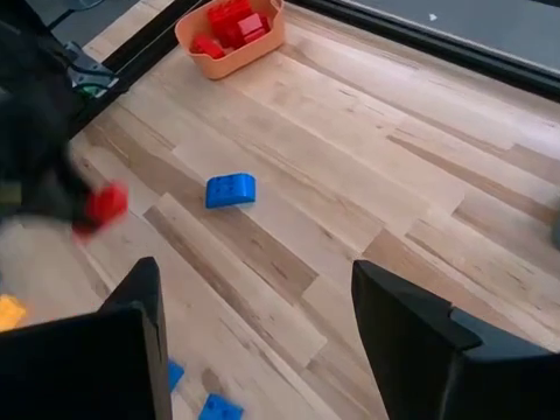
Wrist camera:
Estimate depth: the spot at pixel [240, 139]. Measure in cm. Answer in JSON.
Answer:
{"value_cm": 51.1}
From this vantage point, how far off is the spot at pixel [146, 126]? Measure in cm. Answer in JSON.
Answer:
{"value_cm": 56.3}
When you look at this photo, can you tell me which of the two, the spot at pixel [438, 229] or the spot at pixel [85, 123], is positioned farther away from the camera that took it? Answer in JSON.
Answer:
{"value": "spot at pixel [85, 123]"}
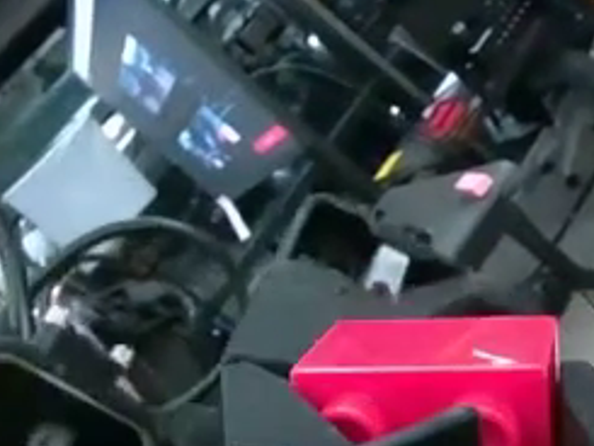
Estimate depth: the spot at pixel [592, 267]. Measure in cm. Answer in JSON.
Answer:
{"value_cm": 269.2}
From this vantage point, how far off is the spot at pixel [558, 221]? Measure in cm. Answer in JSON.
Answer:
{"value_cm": 314.1}
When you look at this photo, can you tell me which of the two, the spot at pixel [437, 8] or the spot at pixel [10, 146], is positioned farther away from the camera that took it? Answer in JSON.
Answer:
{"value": "spot at pixel [10, 146]"}
